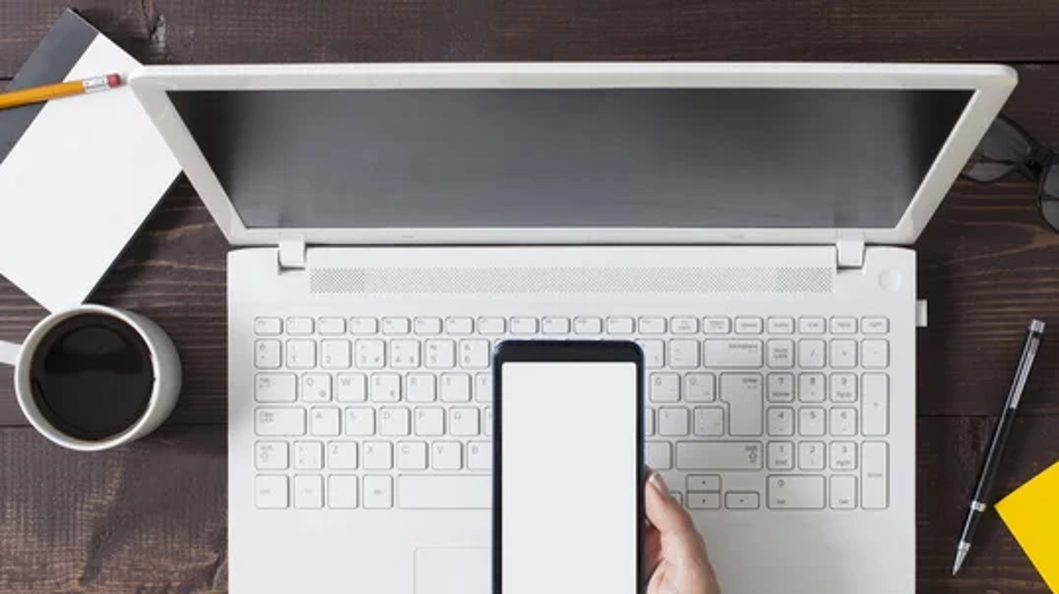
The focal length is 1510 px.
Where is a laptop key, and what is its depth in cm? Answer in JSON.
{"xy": [721, 457], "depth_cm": 81.9}
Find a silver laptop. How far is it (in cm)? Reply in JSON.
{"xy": [569, 252], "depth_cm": 82.2}
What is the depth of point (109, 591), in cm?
87.3
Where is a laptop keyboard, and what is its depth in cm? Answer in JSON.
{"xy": [697, 410], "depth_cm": 82.0}
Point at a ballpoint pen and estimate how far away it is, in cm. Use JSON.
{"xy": [998, 441], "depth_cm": 85.3}
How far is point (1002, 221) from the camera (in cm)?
86.6
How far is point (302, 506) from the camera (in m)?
0.822
